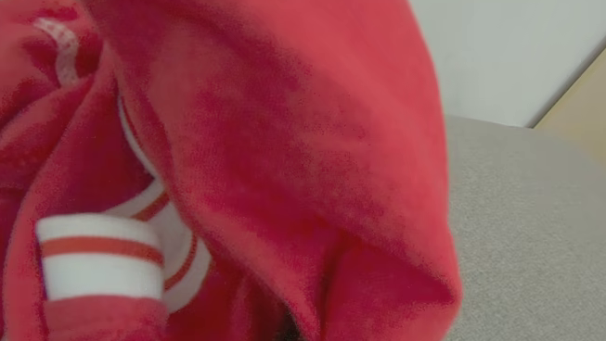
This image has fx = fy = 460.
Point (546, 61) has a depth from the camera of 35.2 inches.
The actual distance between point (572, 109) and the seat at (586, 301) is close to 32.6 inches.
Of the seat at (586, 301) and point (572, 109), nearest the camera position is the seat at (586, 301).
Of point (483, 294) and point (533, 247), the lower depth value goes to point (483, 294).
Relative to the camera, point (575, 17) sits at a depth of 33.0 inches.
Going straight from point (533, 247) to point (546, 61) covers 27.9 inches.
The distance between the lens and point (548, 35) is 33.3 inches.
